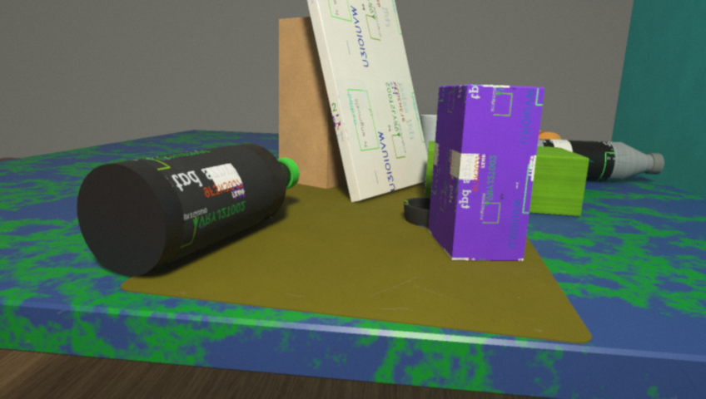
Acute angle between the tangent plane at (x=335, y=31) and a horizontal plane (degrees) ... 72
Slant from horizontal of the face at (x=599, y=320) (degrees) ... 0
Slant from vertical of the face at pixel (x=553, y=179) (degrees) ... 0
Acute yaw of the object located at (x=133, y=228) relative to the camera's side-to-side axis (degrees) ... 69
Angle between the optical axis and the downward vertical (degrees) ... 77
